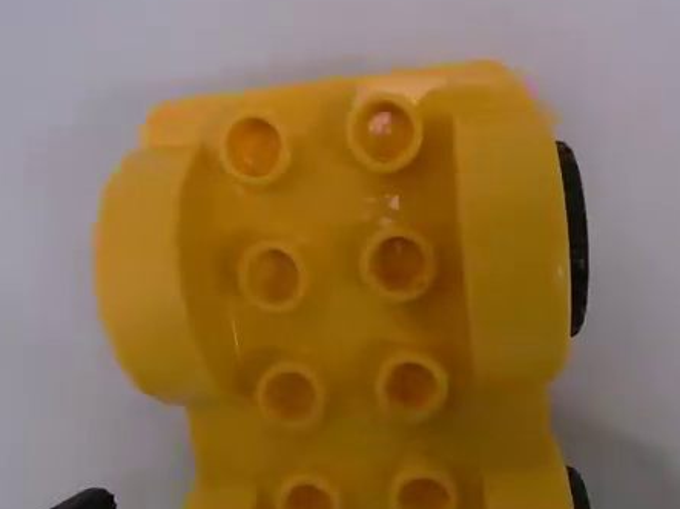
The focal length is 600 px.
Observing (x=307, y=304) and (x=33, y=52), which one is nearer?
(x=307, y=304)

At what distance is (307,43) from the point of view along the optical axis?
96 millimetres

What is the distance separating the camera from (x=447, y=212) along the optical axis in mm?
71

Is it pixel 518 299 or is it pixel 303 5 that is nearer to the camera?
pixel 518 299

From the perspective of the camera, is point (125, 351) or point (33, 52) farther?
point (33, 52)

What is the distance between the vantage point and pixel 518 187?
63 millimetres

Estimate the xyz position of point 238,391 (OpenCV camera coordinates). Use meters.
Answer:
(-0.013, 0.018, 0.080)

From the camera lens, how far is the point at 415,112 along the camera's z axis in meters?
0.070

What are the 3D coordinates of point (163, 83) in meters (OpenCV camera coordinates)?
(-0.028, -0.027, 0.101)

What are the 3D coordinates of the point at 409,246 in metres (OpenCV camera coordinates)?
(0.008, -0.001, 0.072)

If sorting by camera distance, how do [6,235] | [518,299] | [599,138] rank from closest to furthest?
[518,299], [599,138], [6,235]

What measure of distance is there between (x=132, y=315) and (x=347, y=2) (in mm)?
56

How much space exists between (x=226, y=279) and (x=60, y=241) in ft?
0.150

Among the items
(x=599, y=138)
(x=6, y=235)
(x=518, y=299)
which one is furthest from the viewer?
(x=6, y=235)

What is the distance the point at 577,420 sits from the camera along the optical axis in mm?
95

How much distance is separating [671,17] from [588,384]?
5.7 cm

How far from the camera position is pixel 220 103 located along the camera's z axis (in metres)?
0.079

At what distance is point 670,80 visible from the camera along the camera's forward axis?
86 mm

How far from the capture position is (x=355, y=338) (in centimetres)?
7.6

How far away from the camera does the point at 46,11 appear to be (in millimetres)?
104

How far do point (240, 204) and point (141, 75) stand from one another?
1.51 inches

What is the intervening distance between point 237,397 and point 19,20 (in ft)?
0.237
